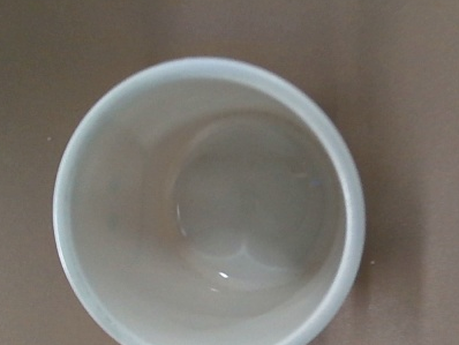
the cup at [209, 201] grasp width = 3.9 inches
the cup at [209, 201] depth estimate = 8.7 inches
